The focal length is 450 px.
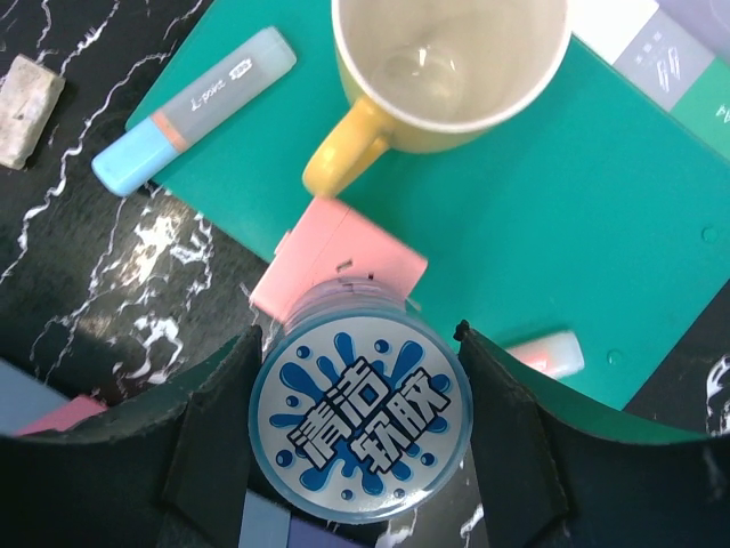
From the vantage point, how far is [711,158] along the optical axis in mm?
250

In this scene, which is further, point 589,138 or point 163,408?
point 589,138

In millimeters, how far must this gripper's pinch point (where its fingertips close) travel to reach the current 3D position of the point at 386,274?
55

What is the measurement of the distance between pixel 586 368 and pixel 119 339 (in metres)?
0.272

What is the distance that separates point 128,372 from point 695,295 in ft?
1.084

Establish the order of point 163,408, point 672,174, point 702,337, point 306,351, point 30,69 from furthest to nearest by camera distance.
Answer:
point 702,337
point 672,174
point 30,69
point 306,351
point 163,408

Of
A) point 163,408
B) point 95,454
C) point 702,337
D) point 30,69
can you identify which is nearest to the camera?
point 95,454

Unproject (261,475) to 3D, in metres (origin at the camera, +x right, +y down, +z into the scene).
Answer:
(-0.066, 0.120, 0.270)

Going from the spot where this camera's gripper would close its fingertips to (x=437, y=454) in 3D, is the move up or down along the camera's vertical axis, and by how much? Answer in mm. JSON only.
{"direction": "down", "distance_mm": 30}

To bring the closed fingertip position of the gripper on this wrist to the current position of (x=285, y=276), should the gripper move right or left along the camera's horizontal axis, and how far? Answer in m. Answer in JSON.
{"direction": "left", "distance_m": 0.035}

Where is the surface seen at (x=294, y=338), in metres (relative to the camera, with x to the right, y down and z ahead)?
(-0.020, 0.016, 0.120)

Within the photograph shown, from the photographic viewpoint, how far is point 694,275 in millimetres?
253

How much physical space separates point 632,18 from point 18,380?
38.9cm

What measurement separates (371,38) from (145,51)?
129 mm

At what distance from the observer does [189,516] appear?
0.080m

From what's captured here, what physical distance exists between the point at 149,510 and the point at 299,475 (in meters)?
0.062

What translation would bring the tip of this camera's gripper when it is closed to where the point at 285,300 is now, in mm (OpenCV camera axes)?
(-35, -10, 48)

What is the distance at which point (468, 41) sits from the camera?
21.3 centimetres

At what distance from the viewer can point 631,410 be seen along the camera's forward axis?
0.281 metres

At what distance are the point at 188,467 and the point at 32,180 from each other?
240 millimetres

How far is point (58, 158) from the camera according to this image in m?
0.242

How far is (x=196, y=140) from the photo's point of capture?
9.21 inches

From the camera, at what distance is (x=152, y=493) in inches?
2.63

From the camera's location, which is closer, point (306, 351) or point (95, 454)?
point (95, 454)

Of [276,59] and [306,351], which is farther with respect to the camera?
[276,59]

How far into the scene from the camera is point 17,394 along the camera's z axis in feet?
0.761

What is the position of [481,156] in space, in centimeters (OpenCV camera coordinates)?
(6.3, -6.9, 25.1)
